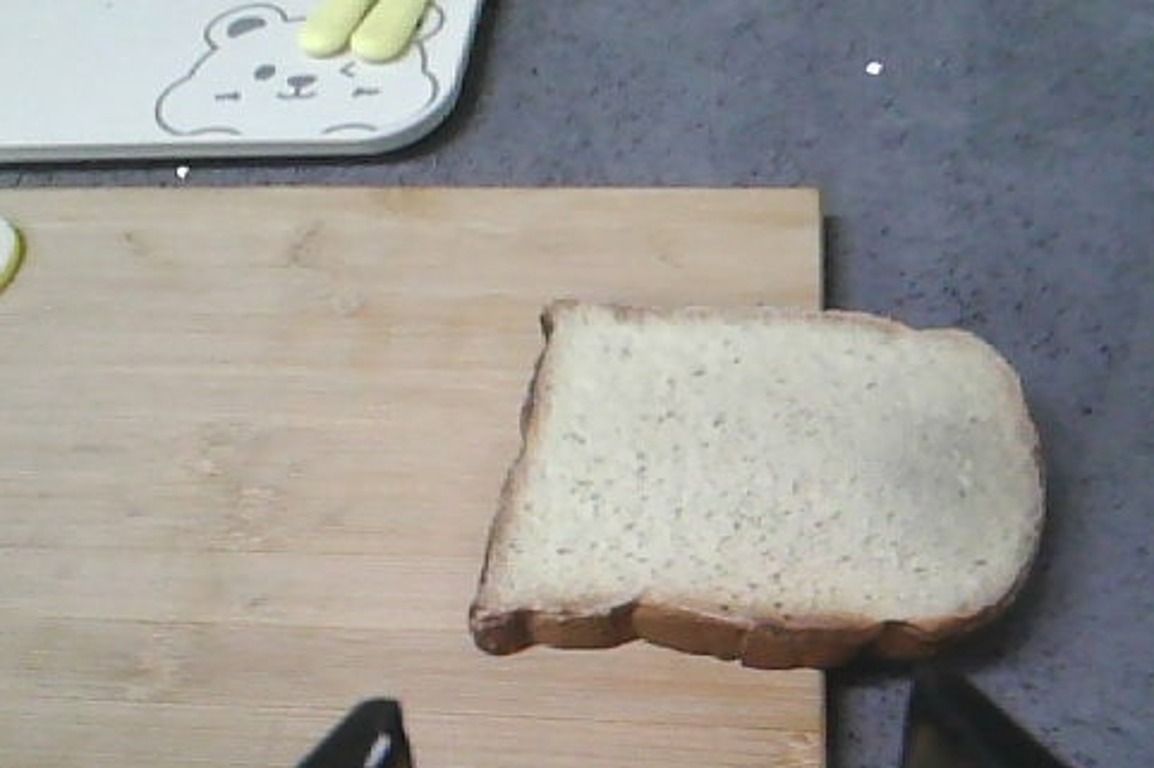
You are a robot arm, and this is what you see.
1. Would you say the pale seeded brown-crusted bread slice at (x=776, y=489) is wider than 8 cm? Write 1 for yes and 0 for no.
1
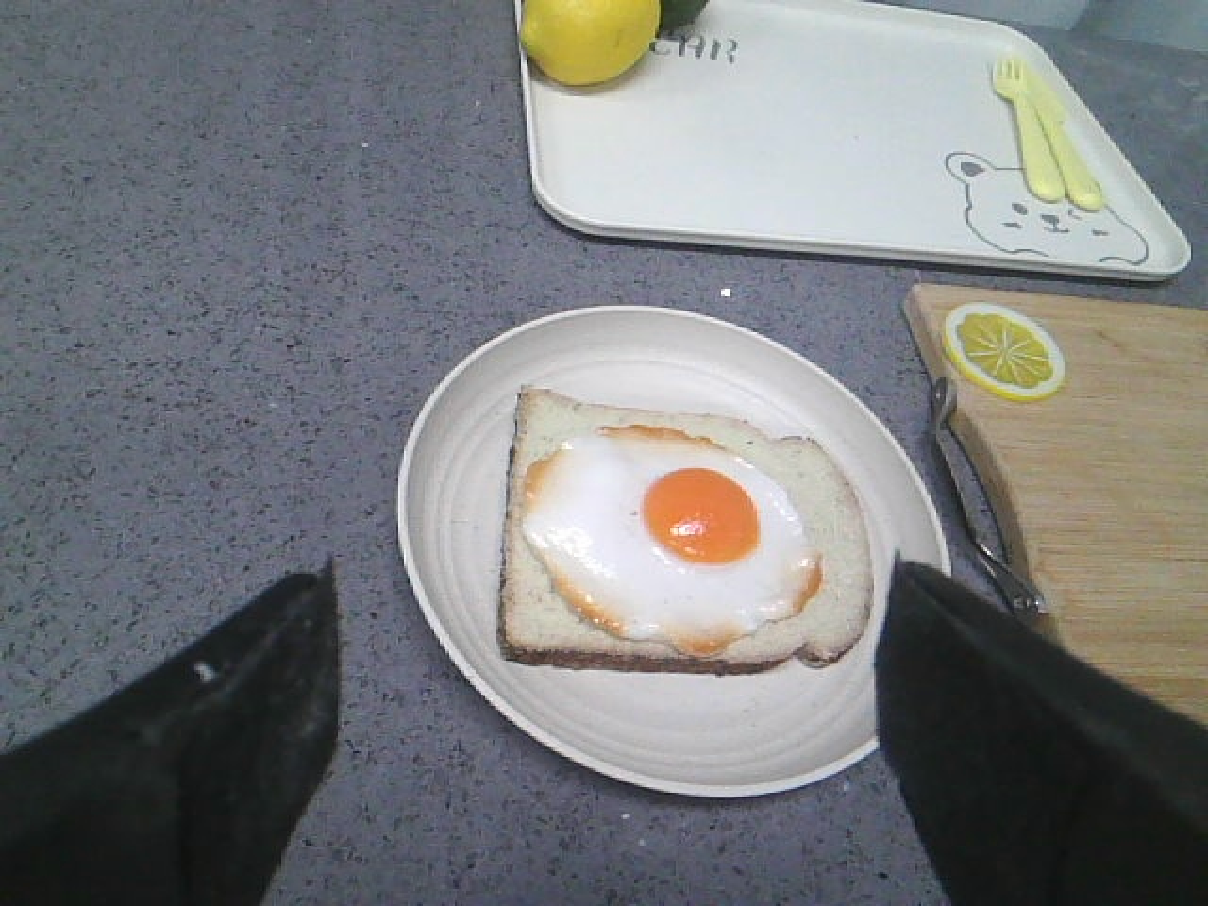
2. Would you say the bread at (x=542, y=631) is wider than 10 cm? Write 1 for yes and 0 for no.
1
